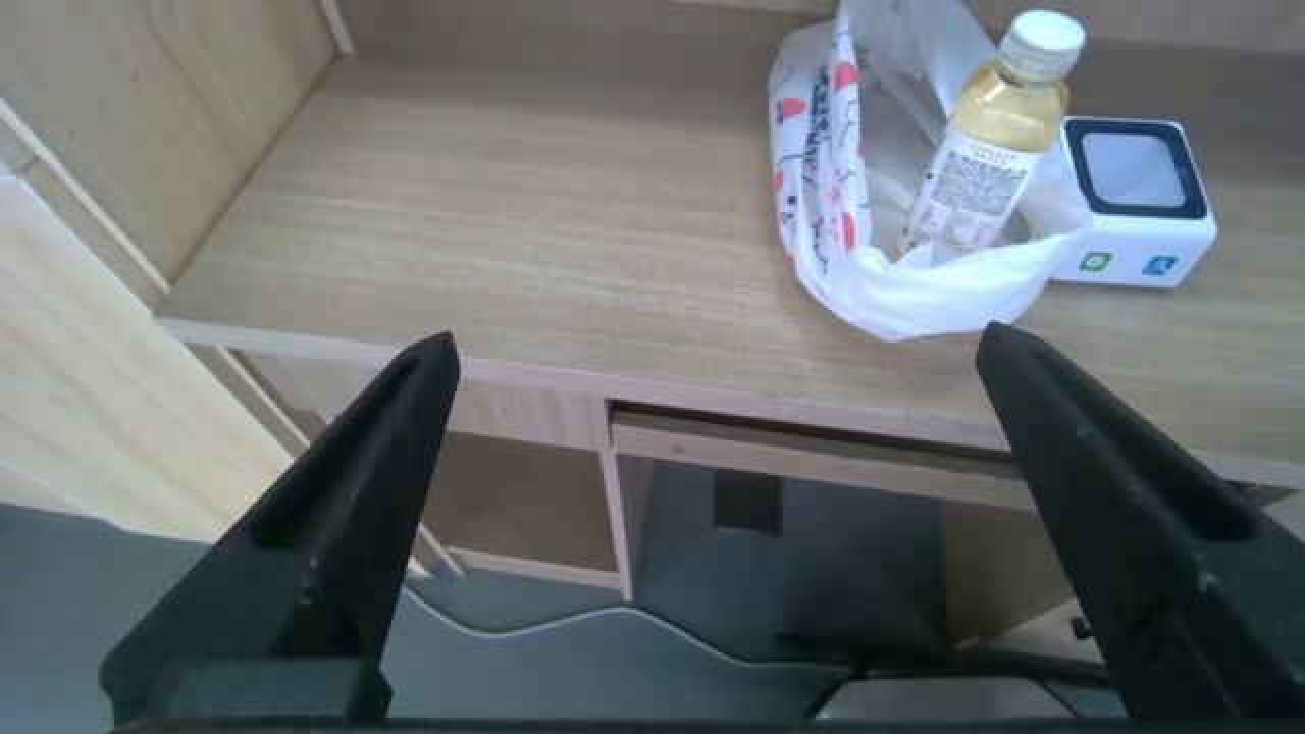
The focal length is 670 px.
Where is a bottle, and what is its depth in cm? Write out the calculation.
Location: (1004, 131)
Edge pixels: (952, 120), (1036, 157)
Apparent size = sqrt((1036 - 952)**2 + (157 - 120)**2) = 92 px
Real size ~ 5.3 cm
Distance = focal length * real size / apparent size = 670 * 5.3 / 92 = 38.6 cm
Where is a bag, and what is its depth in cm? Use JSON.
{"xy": [849, 166], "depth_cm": 42.6}
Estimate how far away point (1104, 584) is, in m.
0.092
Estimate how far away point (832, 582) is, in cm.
104.8
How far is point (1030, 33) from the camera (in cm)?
35.1
